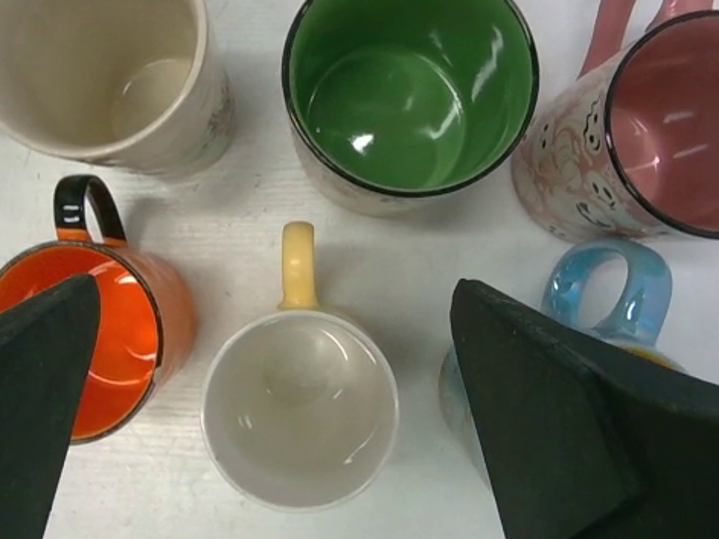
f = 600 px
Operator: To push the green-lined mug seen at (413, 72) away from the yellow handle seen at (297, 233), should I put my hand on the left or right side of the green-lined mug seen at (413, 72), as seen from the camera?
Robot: Left
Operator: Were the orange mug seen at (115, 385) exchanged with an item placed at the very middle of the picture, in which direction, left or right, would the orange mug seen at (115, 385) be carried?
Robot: Right
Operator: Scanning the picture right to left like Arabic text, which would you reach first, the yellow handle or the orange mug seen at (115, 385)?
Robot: The yellow handle
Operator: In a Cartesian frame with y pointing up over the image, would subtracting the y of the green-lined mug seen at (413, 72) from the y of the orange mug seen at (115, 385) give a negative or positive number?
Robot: Negative
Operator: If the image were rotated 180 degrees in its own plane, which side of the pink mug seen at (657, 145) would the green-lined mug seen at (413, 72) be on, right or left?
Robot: Right
